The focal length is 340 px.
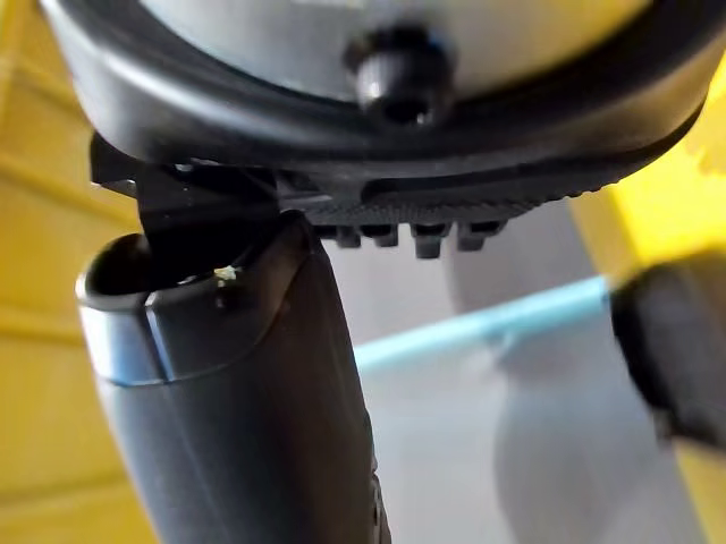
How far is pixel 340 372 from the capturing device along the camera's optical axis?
7.8cm

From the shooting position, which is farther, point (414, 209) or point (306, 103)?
point (414, 209)

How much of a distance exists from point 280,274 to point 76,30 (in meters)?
0.048

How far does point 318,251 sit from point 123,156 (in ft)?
0.137

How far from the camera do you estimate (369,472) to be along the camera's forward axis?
0.281 ft

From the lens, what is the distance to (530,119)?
0.061 m

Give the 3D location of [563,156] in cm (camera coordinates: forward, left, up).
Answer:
(6.7, -3.7, 2.3)

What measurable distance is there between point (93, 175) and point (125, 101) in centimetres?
1.8

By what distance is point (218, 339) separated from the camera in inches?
2.11

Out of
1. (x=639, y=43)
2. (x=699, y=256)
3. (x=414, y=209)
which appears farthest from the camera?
(x=699, y=256)

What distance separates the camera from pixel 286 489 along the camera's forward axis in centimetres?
6.1

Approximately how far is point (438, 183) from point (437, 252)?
4.9 cm

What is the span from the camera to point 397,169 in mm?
65

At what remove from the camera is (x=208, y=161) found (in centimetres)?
6.3

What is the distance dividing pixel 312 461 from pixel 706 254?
210 mm

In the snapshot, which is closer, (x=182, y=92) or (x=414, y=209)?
(x=182, y=92)

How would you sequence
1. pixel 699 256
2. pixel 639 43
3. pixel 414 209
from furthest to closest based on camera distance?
pixel 699 256, pixel 414 209, pixel 639 43

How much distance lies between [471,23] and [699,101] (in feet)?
0.160

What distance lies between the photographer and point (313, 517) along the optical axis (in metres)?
0.068

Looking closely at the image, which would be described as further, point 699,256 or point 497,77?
point 699,256

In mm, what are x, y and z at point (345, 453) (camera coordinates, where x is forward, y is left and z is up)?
(74, 5, -38)

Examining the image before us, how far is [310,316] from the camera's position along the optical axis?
0.224 feet

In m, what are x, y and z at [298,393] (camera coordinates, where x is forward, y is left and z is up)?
(0.063, 0.013, -0.021)
